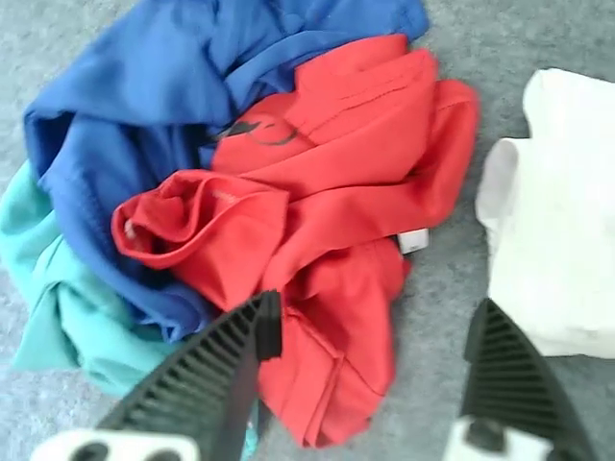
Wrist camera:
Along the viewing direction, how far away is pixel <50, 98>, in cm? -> Approximately 21 cm.
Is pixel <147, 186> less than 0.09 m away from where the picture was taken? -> nope
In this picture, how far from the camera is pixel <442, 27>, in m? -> Looks like 0.26 m.
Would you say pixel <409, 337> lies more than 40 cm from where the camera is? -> nope
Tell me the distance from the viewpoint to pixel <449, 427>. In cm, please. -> Its depth is about 25 cm.
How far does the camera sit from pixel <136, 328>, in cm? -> Pixel <136, 328> sits about 20 cm away.
